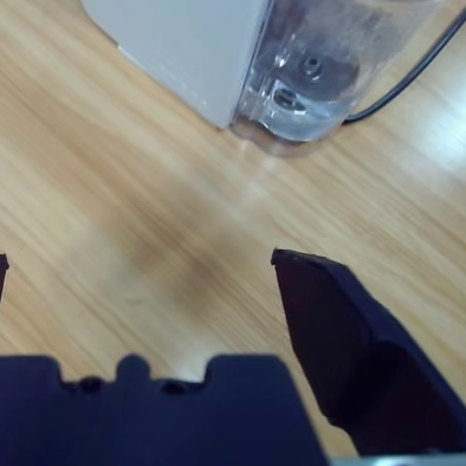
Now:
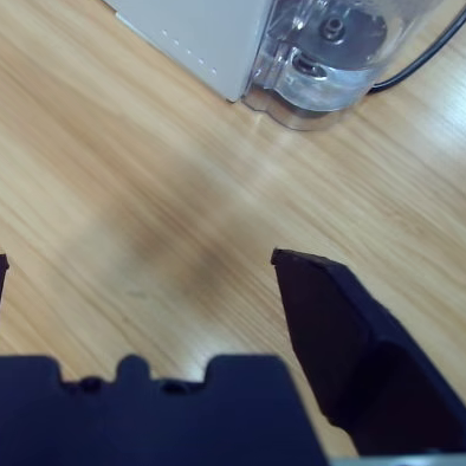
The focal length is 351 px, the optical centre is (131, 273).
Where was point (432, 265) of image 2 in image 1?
[399, 279]
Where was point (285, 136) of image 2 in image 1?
[268, 161]
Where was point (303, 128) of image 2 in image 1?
[284, 154]
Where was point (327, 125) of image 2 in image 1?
[306, 153]
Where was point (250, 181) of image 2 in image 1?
[237, 200]
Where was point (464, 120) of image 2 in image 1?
[430, 149]
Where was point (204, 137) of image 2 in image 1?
[195, 160]
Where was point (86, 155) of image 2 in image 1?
[89, 173]
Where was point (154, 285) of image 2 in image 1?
[149, 293]
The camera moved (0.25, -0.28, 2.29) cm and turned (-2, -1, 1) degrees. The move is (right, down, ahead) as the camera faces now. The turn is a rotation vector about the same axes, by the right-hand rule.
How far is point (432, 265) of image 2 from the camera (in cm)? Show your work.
Same point in image 1: (399, 279)
Lens distortion: small
Corrected for the turn = (399, 279) rotated by (2, 1, -1) degrees = (409, 262)
Parallax in x = 409 - 432 = -23 px
Pixels from centre = 409 - 131 = 278 px
Depth = (focal length * move right - pixels from centre * move ahead) / parallax = (351 * 0.25 - 278 * 2.29) / (-23) = (87.75 - 636.62) / (-23) = -548.87 / (-23) = 23.9 cm
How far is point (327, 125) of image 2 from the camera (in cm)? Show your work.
Same point in image 1: (306, 153)
Lens distortion: small
Corrected for the turn = (306, 153) rotated by (2, 1, -1) degrees = (314, 135)
Parallax in x = 314 - 327 = -13 px
Pixels from centre = 314 - 131 = 183 px
Depth = (focal length * move right - pixels from centre * move ahead) / parallax = (351 * 0.25 - 183 * 2.29) / (-13) = (87.75 - 419.07) / (-13) = -331.32 / (-13) = 25.5 cm
